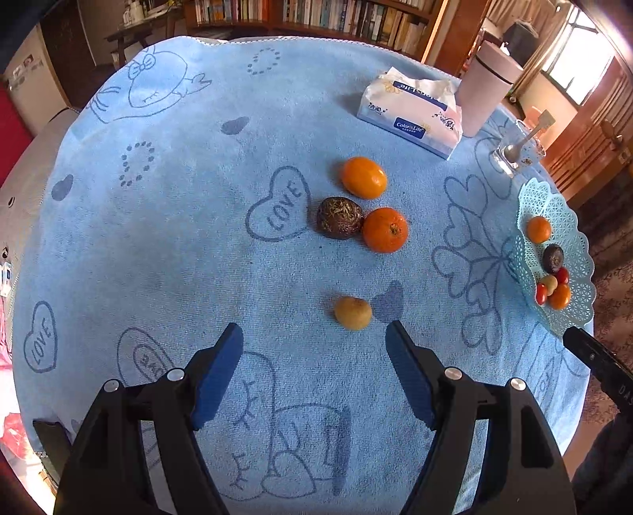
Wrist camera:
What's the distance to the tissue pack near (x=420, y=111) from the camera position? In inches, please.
The depth is 8.7 inches.

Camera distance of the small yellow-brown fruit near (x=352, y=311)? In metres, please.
0.172 metres, roughly.

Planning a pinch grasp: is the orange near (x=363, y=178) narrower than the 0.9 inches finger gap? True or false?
false

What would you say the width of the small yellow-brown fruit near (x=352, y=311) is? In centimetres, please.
About 2.8 centimetres, judging by the image.

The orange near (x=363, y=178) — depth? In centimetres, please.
Close to 20.4 centimetres.

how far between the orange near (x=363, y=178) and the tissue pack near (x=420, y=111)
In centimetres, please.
Looks like 12.7 centimetres.

